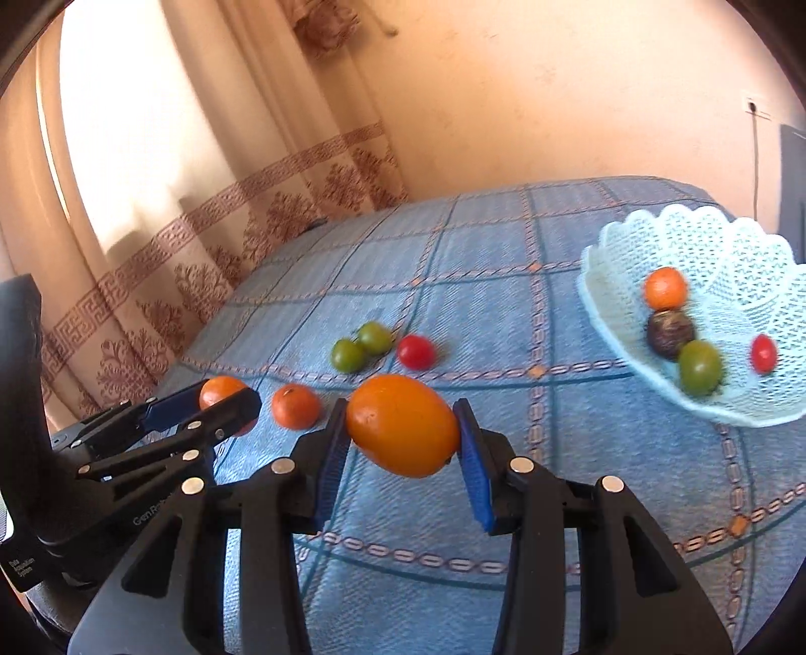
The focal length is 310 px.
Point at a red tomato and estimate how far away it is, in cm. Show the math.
Location: (415, 351)
Endpoints: (396, 352), (435, 352)
Size in the image = 435 - 396 = 39 px
True size ~ 3.0 cm
Distance from the camera = focal length * true size / size in the image = 310 * 3.0 / 39 = 23.8 cm
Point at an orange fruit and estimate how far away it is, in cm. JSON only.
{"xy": [401, 423], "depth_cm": 10.0}
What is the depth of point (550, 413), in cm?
17.1
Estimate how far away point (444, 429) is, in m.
0.102
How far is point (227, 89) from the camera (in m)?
0.450
